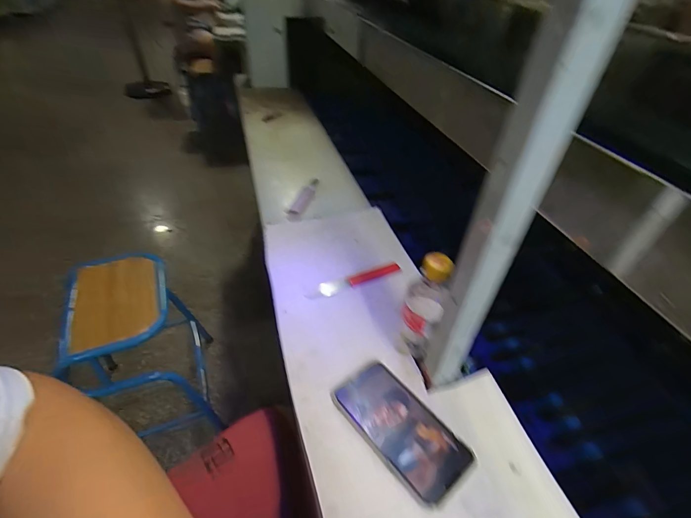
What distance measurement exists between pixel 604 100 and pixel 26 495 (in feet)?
1.687

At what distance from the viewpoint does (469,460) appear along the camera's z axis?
1.265ft

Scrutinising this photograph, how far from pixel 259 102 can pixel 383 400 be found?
1185 mm

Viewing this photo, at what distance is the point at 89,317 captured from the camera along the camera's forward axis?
3.327ft

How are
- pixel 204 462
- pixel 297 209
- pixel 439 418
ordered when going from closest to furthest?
pixel 439 418 → pixel 204 462 → pixel 297 209

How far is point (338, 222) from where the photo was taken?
27.80 inches

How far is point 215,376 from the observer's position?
1.242m

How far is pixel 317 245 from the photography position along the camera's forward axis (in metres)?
0.646

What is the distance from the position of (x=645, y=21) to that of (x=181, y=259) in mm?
1840

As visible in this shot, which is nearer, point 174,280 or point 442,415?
point 442,415

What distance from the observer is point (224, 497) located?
45.5 centimetres

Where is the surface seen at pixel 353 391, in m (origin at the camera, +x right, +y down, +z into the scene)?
(0.010, 0.163, 0.441)

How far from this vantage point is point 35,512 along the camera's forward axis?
0.246m

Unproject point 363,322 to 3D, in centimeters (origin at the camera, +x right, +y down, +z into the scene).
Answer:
(2.7, 9.4, 53.2)

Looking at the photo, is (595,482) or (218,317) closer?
(595,482)

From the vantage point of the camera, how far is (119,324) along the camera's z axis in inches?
40.94

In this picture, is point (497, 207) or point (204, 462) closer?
point (497, 207)

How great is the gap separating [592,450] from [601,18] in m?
0.527

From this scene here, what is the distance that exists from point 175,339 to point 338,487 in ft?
3.697

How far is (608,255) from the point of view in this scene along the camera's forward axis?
0.380 m

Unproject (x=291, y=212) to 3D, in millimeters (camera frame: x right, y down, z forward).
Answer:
(-112, -98, 751)

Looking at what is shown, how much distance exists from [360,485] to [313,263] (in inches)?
13.52

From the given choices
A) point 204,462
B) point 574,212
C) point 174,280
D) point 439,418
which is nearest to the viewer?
point 574,212
